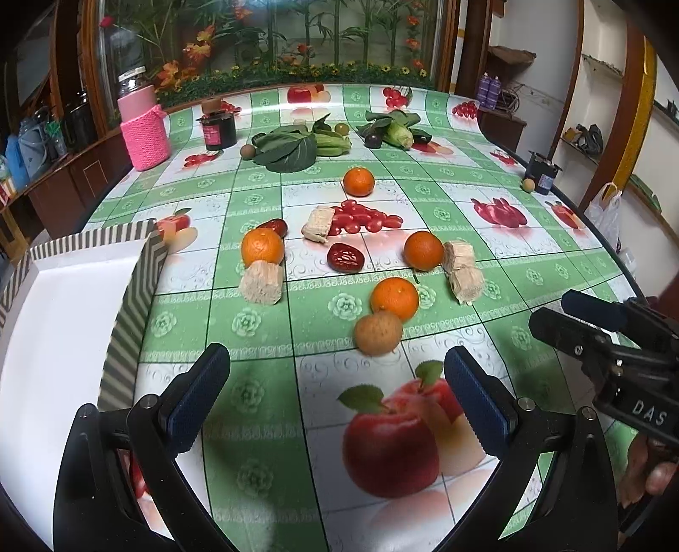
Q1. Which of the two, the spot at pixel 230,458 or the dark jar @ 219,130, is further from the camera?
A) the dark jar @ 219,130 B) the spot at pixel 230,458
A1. A)

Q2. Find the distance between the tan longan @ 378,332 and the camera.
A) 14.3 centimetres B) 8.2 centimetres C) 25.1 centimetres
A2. A)

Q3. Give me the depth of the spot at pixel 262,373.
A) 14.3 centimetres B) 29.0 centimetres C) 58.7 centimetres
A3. A)

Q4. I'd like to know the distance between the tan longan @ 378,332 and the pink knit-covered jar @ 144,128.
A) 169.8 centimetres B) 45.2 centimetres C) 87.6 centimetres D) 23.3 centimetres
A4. B)

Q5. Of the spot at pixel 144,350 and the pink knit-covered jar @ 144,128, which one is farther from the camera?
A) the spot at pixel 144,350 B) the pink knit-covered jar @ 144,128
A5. B)

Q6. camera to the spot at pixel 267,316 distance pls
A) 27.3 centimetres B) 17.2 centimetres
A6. B)

